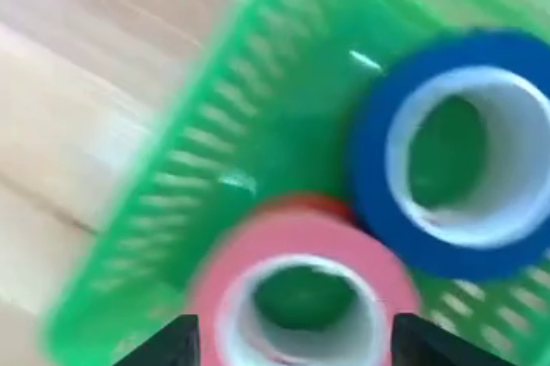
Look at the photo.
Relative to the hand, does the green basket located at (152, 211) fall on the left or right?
left
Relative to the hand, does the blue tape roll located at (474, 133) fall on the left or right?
right
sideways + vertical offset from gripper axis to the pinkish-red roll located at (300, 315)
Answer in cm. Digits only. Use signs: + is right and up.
(0.4, -2.9)
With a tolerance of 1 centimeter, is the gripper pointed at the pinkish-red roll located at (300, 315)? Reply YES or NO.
NO
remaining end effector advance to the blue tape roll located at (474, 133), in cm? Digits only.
7.9
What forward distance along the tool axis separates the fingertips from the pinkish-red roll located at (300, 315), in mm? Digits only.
71
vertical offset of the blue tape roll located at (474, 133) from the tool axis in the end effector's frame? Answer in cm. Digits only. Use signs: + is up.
3.4
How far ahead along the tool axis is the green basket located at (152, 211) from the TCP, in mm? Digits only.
83
